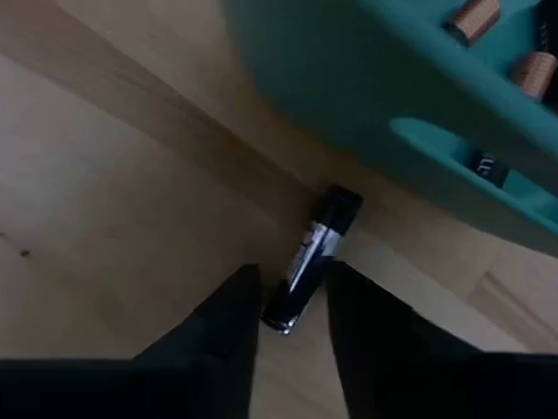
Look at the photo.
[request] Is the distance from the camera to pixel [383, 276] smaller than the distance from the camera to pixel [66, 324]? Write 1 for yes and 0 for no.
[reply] 0
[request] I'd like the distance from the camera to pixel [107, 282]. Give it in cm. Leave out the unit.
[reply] 9.4
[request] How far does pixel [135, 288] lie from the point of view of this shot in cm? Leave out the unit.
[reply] 9.6
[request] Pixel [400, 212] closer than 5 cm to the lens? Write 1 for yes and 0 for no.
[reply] 0
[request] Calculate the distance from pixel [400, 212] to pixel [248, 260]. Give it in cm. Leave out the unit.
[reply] 4.6
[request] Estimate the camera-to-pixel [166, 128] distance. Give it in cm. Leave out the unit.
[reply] 9.6
